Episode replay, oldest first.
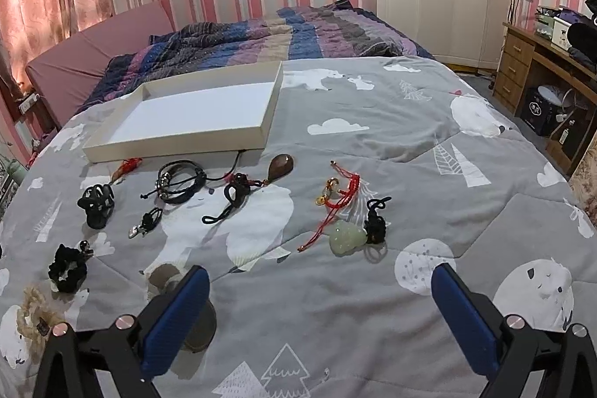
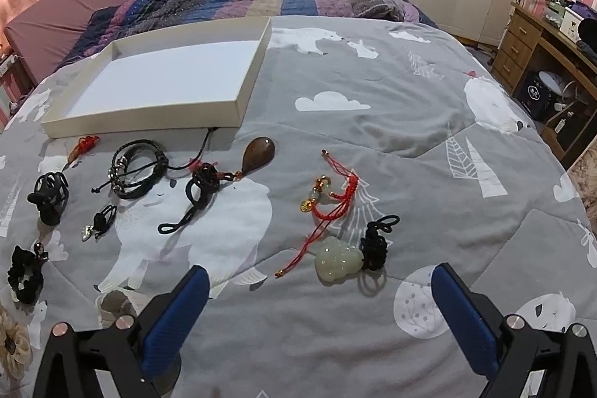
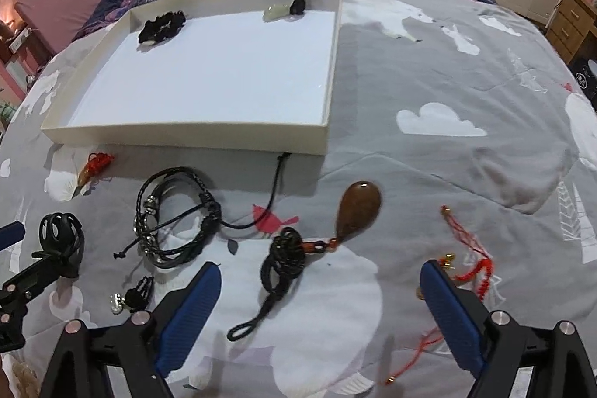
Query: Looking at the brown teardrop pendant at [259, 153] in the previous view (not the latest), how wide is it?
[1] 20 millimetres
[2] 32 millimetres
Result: 2
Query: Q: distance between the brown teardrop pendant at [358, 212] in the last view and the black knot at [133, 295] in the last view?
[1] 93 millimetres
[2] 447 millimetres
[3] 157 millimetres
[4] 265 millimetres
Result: 3
